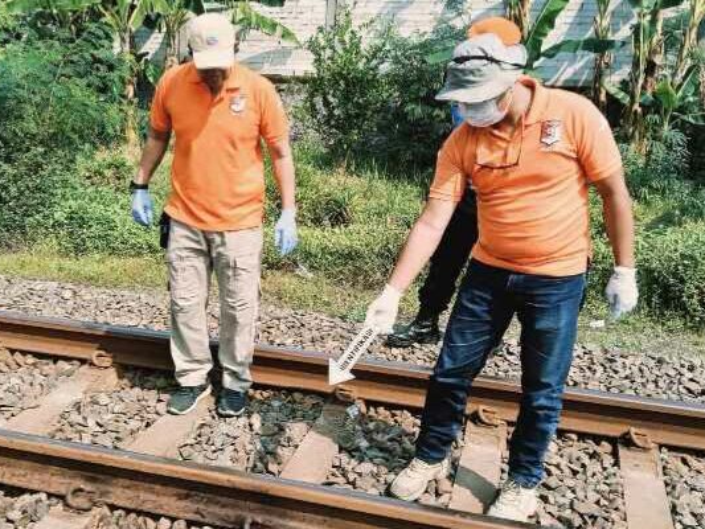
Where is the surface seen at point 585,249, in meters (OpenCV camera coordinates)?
(1.03, -0.07, 3.56)

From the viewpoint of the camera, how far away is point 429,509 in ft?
11.6

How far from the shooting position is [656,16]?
34.5ft

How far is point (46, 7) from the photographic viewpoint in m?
11.6

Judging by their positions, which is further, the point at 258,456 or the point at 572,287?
the point at 258,456

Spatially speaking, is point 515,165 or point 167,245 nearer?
point 515,165

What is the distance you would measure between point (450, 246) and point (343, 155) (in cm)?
603

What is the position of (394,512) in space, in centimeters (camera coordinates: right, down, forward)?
(19, 109, 355)

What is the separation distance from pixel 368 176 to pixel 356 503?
7.67m

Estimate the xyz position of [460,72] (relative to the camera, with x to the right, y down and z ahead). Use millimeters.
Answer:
(430, -763, 3201)

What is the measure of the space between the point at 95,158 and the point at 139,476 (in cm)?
760

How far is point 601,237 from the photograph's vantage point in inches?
334

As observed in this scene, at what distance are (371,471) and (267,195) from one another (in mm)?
5838

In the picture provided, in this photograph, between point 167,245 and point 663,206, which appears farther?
point 663,206

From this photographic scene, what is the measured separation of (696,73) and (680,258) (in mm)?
4877

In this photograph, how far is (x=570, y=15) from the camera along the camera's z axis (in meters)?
12.2

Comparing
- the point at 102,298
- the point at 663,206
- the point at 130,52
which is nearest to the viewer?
the point at 102,298

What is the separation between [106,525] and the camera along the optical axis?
151 inches

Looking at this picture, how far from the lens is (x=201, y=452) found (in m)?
4.45

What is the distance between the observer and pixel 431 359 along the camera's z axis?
5.81 m

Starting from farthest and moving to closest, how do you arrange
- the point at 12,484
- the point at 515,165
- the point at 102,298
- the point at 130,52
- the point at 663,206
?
1. the point at 130,52
2. the point at 663,206
3. the point at 102,298
4. the point at 12,484
5. the point at 515,165

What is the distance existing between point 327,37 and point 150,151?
735 cm

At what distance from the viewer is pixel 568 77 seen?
1240cm
